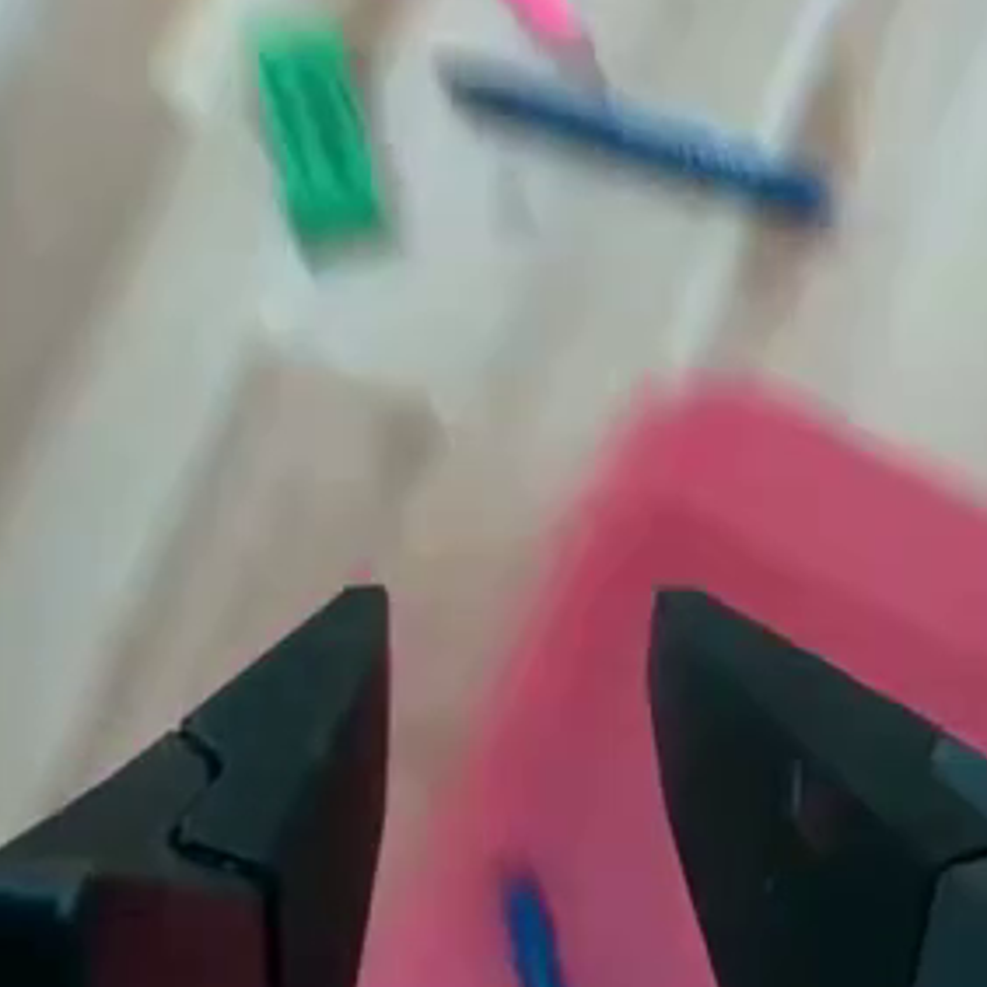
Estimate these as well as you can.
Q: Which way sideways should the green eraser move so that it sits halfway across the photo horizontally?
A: right
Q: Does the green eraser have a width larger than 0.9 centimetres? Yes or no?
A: yes
